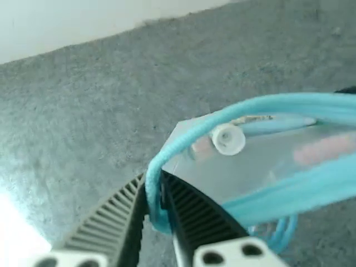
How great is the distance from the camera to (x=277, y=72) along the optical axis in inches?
12.96

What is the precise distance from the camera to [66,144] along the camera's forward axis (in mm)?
334

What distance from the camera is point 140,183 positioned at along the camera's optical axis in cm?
11.6

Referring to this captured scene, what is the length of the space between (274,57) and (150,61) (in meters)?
0.175

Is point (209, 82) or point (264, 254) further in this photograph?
point (209, 82)

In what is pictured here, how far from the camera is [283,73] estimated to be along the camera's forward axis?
32.7cm

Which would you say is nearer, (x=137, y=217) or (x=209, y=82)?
(x=137, y=217)

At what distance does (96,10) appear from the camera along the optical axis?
1.387 feet

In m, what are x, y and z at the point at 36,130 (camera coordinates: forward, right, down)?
(0.351, -0.197, -0.006)

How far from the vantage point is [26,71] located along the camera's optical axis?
410mm

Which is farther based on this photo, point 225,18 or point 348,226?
point 225,18

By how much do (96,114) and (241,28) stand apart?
0.248 m

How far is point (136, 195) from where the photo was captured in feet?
0.345

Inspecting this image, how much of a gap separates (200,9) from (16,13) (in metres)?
0.296

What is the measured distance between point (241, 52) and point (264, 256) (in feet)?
1.066

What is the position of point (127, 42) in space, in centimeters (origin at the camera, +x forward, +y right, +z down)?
(40.3, -8.2, -14.8)

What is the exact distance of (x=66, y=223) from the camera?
0.287 meters
